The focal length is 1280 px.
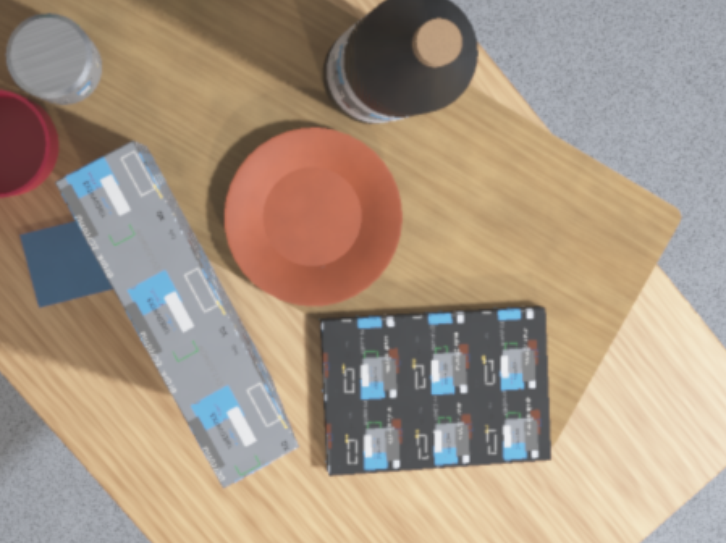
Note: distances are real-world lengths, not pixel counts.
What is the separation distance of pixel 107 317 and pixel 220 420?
11.84 inches

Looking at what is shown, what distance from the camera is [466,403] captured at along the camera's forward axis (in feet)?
3.78

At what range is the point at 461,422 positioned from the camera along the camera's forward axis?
1154mm

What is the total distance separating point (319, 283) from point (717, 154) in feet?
3.46

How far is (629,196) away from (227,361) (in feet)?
1.58

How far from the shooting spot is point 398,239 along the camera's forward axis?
3.709 ft

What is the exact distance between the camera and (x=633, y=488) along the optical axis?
1.20 meters

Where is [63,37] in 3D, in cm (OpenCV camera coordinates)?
(-23.2, -18.1, 97.8)

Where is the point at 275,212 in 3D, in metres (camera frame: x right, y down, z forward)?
(-0.077, -0.052, 1.130)

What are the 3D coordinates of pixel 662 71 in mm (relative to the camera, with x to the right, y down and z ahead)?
(459, -307, 1964)

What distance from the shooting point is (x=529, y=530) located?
1.19 m

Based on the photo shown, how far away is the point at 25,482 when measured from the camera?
1.88 metres

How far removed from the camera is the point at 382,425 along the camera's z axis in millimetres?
1144

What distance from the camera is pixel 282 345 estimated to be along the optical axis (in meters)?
1.15

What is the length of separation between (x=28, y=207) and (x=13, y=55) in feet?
0.57

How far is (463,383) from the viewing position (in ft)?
3.78
